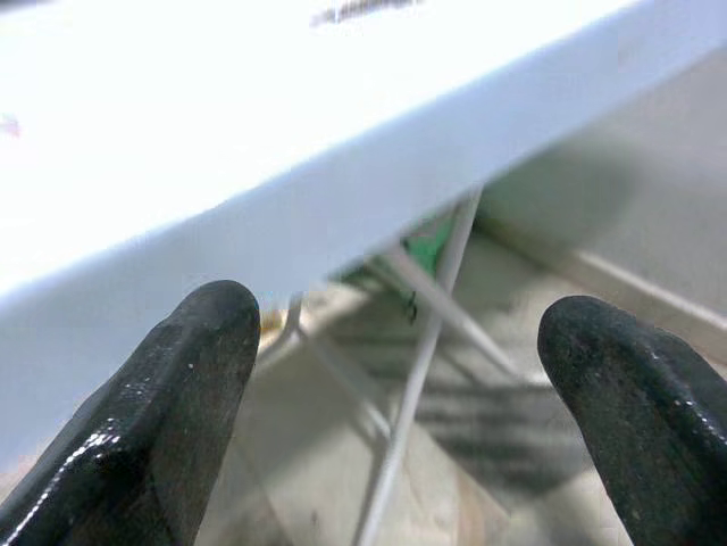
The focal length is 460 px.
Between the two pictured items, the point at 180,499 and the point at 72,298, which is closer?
the point at 180,499

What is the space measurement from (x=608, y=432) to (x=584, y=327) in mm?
19

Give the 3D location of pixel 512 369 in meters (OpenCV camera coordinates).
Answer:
(0.231, 0.152, 0.736)

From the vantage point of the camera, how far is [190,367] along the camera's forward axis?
67mm

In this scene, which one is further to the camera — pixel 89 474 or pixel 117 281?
pixel 117 281

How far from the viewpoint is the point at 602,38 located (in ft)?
0.578

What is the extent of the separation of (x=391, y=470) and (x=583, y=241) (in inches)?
25.47

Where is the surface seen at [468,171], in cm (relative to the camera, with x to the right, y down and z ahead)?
(3.6, -3.7, 16.5)

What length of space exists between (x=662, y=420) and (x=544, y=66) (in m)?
0.142

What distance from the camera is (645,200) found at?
0.844 m

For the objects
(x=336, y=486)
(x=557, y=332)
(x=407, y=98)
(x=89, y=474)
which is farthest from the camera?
(x=336, y=486)

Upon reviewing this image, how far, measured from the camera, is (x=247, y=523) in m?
0.826

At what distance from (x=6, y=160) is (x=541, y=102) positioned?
0.207 metres

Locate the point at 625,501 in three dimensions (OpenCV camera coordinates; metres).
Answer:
(0.041, 0.036, 0.073)

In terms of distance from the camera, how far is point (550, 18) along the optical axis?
0.190 m

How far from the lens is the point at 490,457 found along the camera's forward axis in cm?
82.4

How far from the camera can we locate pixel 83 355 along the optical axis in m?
0.112

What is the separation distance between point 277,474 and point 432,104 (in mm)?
870

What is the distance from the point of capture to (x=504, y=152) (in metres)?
0.172

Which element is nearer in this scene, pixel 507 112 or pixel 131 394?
pixel 131 394

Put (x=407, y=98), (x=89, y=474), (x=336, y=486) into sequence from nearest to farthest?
(x=89, y=474)
(x=407, y=98)
(x=336, y=486)

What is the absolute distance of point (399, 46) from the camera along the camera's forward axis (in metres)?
0.198

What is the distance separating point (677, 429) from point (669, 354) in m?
0.013
